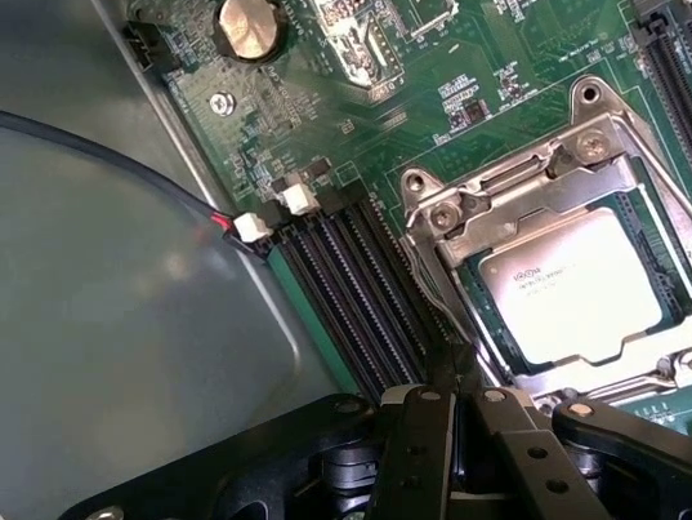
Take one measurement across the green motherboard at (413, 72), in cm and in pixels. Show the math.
Physical size ≈ 14.8 cm
Endpoints: (174, 72), (647, 72)
Size in the image = 647 - 174 = 473 px
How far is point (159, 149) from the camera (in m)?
0.163
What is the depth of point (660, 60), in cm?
12.8
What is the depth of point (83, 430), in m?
0.109
